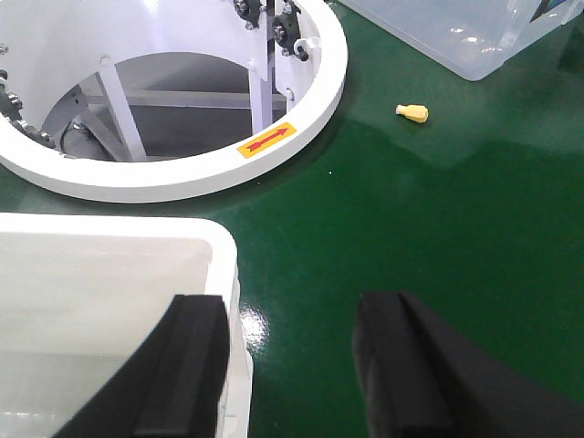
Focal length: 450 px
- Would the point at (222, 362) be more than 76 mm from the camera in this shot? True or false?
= True
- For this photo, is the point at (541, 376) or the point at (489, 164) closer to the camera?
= point at (541, 376)
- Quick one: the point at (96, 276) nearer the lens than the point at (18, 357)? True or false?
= True
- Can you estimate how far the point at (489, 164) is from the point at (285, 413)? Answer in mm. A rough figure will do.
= 409
